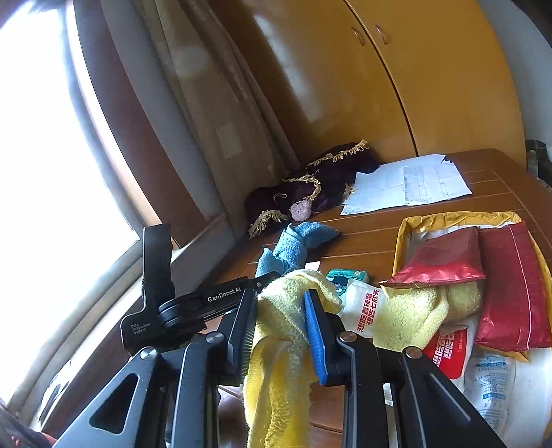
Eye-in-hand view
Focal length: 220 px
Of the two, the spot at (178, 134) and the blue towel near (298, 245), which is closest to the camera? the blue towel near (298, 245)
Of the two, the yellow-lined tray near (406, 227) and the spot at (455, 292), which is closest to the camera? the spot at (455, 292)
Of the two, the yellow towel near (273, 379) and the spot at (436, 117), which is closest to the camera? the yellow towel near (273, 379)
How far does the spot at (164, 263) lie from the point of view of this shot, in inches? 7.0 inches
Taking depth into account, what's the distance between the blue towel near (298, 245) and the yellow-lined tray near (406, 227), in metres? 0.172 metres
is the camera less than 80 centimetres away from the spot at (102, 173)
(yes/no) yes
